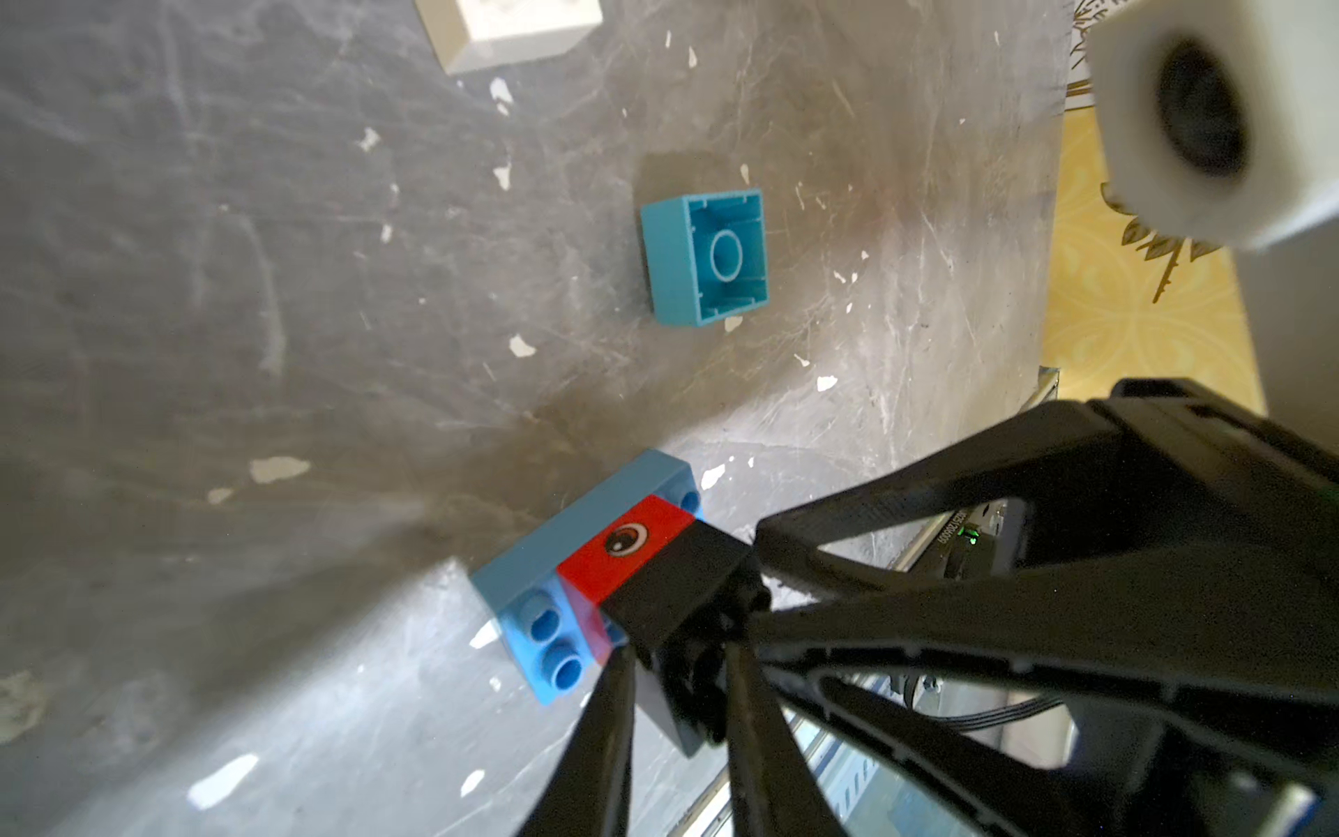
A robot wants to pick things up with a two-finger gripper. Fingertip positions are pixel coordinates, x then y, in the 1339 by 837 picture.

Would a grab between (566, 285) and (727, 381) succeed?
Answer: No

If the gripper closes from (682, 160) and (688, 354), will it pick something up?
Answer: Yes

